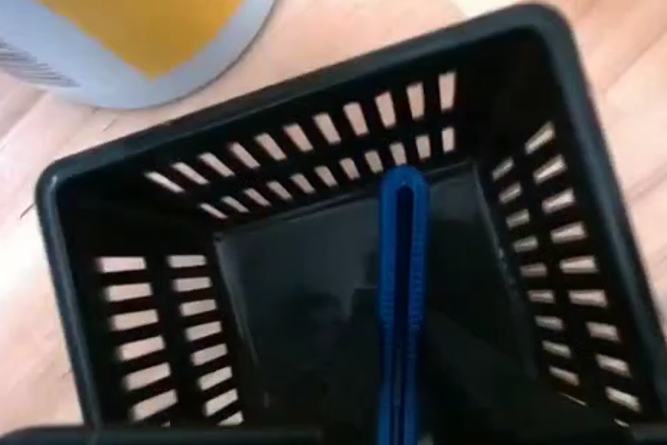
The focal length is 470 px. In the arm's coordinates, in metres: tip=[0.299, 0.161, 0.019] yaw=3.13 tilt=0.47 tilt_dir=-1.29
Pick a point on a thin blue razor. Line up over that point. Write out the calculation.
Thin blue razor: pixel (401, 317)
Spot straight below the gripper: (401, 337)
Offset right in the image ≈ 0.001 m
Offset up in the image ≈ 0.005 m
Image right, in the arm's axes = (cos(yaw), sin(yaw)) = (cos(3.13), sin(3.13)) = (-1.000, 0.012)
Image up, in the arm's axes = (-sin(yaw), cos(yaw)) = (-0.012, -1.000)
Move = offset right × image right + offset up × image up = 0.001 × (-1.000, 0.012) + 0.005 × (-0.012, -1.000) = (-0.001, -0.005) m
Goal = tip + move = (0.299, 0.161) + (-0.001, -0.005) = (0.298, 0.156) m
Distance to move = √((-0.001)² + (-0.005)²) = 0.005 m
Lined up already (within 0.02 m)? 0.005 < 0.02, so yes
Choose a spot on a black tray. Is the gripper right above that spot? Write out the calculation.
Black tray: pixel (342, 267)
Spot straight below the gripper: (401, 337)
Offset right in the image ≈ -0.019 m
Offset up in the image ≈ 0.019 m
Image right, in the arm's axes = (cos(yaw), sin(yaw)) = (cos(3.13), sin(3.13)) = (-1.000, 0.012)
Image up, in the arm's axes = (-sin(yaw), cos(yaw)) = (-0.012, -1.000)
Move = offset right × image right + offset up × image up = -0.019 × (-1.000, 0.012) + 0.019 × (-0.012, -1.000) = (0.019, -0.019) m
Goal = tip + move = (0.299, 0.161) + (0.019, -0.019) = (0.318, 0.142) m
Distance to move = √(0.019² + (-0.019)²) = 0.027 m
Lined up (within 0.02 m)? 0.027 ≥ 0.02, so no
